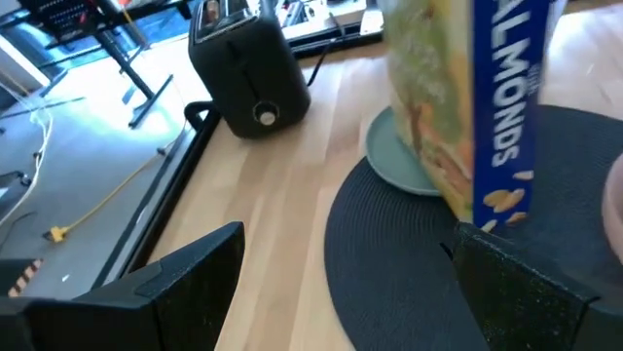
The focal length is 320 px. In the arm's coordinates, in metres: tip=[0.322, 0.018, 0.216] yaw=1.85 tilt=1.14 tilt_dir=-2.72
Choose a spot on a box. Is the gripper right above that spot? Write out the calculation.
Box: pixel (465, 44)
Where the gripper would land: below the image
Error right in the image ≈ 0.078 m
Error up in the image ≈ 0.118 m
Image right, in the arm's axes = (cos(yaw), sin(yaw)) = (cos(1.85), sin(1.85)) = (-0.276, 0.961)
Image up, in the arm's axes = (-sin(yaw), cos(yaw)) = (-0.961, -0.276)
Move = error right · image right + error up · image up = 0.078 · (-0.276, 0.961) + 0.118 · (-0.961, -0.276) = (-0.135, 0.042) m
Target = tip + move = (0.322, 0.018) + (-0.135, 0.042) = (0.187, 0.060) m
Length of the move = √((-0.135)² + 0.042²) = 0.141 m
Lined up (within 0.02 m)? 0.141 ≥ 0.02, so no
